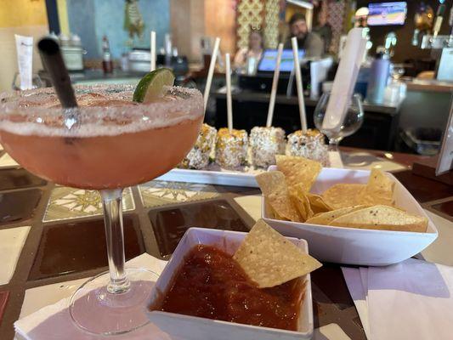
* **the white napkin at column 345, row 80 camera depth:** 28.2 inches
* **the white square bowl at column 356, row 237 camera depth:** 15.9 inches
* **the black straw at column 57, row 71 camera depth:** 11.9 inches
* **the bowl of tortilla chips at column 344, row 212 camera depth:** 16.9 inches
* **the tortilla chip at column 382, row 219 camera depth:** 16.4 inches
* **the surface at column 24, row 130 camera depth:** 13.0 inches
